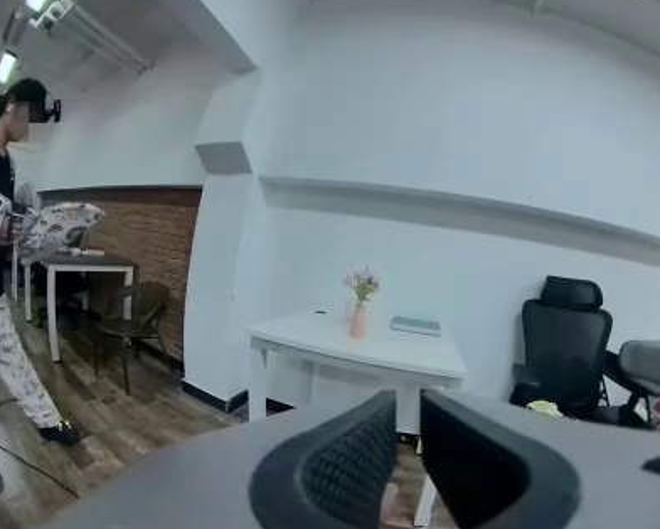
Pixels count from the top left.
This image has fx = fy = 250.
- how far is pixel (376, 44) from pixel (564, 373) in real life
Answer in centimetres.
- approximately 224.9 centimetres
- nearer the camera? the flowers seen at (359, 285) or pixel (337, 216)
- the flowers seen at (359, 285)
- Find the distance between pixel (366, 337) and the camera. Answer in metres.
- approximately 1.021 metres
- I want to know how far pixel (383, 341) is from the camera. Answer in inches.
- approximately 39.0 inches
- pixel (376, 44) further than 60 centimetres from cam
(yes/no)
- yes
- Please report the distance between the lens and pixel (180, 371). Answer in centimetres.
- approximately 193.4 centimetres
